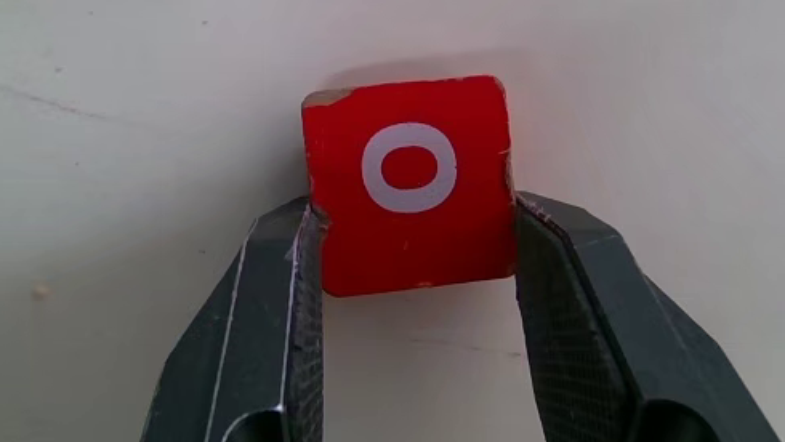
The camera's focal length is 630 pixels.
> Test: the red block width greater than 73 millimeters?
Nope.
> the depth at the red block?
Roughly 96 millimeters.
